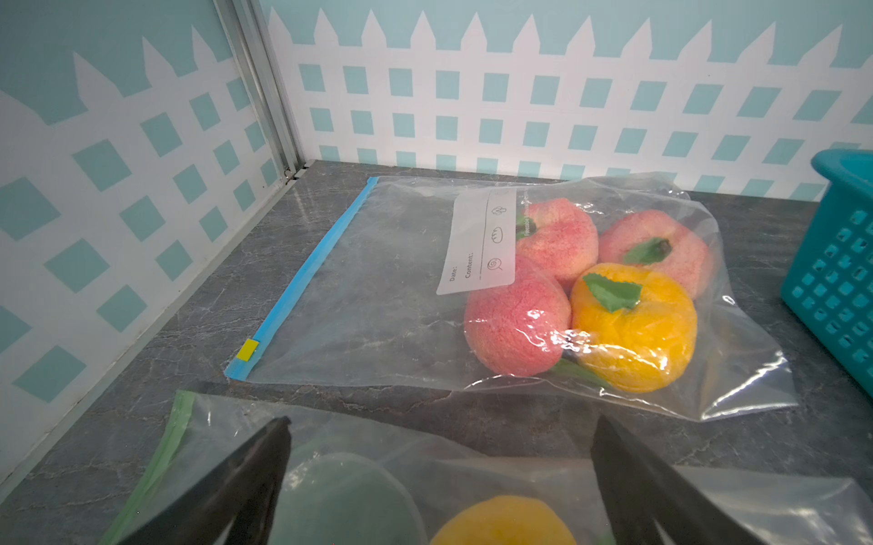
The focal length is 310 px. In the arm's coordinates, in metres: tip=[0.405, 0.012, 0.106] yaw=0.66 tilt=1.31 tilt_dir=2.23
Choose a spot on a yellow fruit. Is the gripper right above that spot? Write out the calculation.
Yellow fruit: pixel (500, 523)
Spot straight below the gripper: (442, 512)
Error right in the picture ≈ 0.023 m
Error up in the picture ≈ -0.011 m
Picture right, in the arm's axes = (cos(yaw), sin(yaw)) = (cos(0.66), sin(0.66)) = (0.790, 0.613)
Picture up, in the arm's axes = (-sin(yaw), cos(yaw)) = (-0.613, 0.790)
Move = error right × picture right + error up × picture up = 0.023 × (0.790, 0.613) + (-0.011) × (-0.613, 0.790) = (0.025, 0.005) m
Goal = tip + move = (0.405, 0.012) + (0.025, 0.005) = (0.430, 0.017) m
Distance to move = √(0.025² + 0.005²) = 0.025 m
Lined up (within 0.02 m)? 0.025 ≥ 0.02, so no
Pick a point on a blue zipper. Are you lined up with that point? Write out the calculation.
Blue zipper: pixel (303, 279)
Spot straight below the gripper: (442, 512)
Error right in the picture ≈ -0.120 m
Error up in the picture ≈ 0.153 m
Picture right, in the arm's axes = (cos(yaw), sin(yaw)) = (cos(0.66), sin(0.66)) = (0.790, 0.613)
Picture up, in the arm's axes = (-sin(yaw), cos(yaw)) = (-0.613, 0.790)
Move = error right × picture right + error up × picture up = -0.120 × (0.790, 0.613) + 0.153 × (-0.613, 0.790) = (-0.189, 0.047) m
Goal = tip + move = (0.405, 0.012) + (-0.189, 0.047) = (0.216, 0.059) m
Distance to move = √((-0.189)² + 0.047²) = 0.195 m
Lined up (within 0.02 m)? 0.195 ≥ 0.02, so no
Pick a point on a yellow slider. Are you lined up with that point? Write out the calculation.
Yellow slider: pixel (248, 350)
Spot straight below the gripper: (442, 512)
Error right in the picture ≈ -0.138 m
Error up in the picture ≈ 0.086 m
Picture right, in the arm's axes = (cos(yaw), sin(yaw)) = (cos(0.66), sin(0.66)) = (0.790, 0.613)
Picture up, in the arm's axes = (-sin(yaw), cos(yaw)) = (-0.613, 0.790)
Move = error right × picture right + error up × picture up = -0.138 × (0.790, 0.613) + 0.086 × (-0.613, 0.790) = (-0.162, -0.017) m
Goal = tip + move = (0.405, 0.012) + (-0.162, -0.017) = (0.243, -0.005) m
Distance to move = √((-0.162)² + (-0.017)²) = 0.163 m
Lined up (within 0.02 m)? 0.163 ≥ 0.02, so no
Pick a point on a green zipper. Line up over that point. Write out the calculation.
Green zipper: pixel (160, 462)
Spot straight below the gripper: (442, 512)
Error right in the picture ≈ -0.162 m
Error up in the picture ≈ 0.022 m
Picture right, in the arm's axes = (cos(yaw), sin(yaw)) = (cos(0.66), sin(0.66)) = (0.790, 0.613)
Picture up, in the arm's axes = (-sin(yaw), cos(yaw)) = (-0.613, 0.790)
Move = error right × picture right + error up × picture up = -0.162 × (0.790, 0.613) + 0.022 × (-0.613, 0.790) = (-0.141, -0.082) m
Goal = tip + move = (0.405, 0.012) + (-0.141, -0.082) = (0.264, -0.070) m
Distance to move = √((-0.141)² + (-0.082)²) = 0.163 m
Lined up already (within 0.02 m)? 0.163 ≥ 0.02, so no
